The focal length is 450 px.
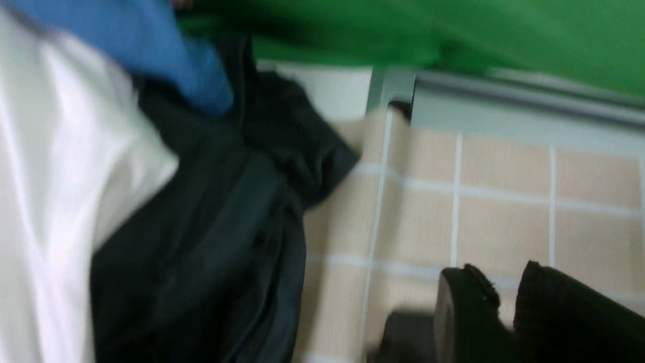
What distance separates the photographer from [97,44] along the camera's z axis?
0.463ft

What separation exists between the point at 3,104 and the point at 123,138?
31 mm

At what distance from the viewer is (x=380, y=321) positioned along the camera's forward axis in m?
0.195

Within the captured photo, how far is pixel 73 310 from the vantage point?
0.434 ft

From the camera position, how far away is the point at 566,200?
0.213 m

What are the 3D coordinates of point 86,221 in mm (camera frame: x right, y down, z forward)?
(-68, 10, 130)

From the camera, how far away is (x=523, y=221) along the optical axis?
0.209 meters

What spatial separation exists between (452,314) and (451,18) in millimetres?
140

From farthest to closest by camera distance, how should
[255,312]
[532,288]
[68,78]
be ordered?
[255,312] > [68,78] > [532,288]

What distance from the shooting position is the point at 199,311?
168 mm

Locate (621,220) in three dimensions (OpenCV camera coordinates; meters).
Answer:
(0.138, 0.015, 0.212)

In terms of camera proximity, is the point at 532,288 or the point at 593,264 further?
the point at 593,264

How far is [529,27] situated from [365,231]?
0.360ft

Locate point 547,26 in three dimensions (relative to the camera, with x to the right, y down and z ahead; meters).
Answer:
(0.091, -0.066, 0.187)

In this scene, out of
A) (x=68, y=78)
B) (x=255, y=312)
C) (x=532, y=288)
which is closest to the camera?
(x=532, y=288)

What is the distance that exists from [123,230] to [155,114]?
0.041 m

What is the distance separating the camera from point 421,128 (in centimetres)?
21.6

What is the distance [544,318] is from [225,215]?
10.2 centimetres

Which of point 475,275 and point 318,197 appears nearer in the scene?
point 475,275

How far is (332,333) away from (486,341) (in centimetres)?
11.5

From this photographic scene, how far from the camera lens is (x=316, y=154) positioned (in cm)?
19.4

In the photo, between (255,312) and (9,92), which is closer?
(9,92)

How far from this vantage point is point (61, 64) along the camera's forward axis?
13.3cm
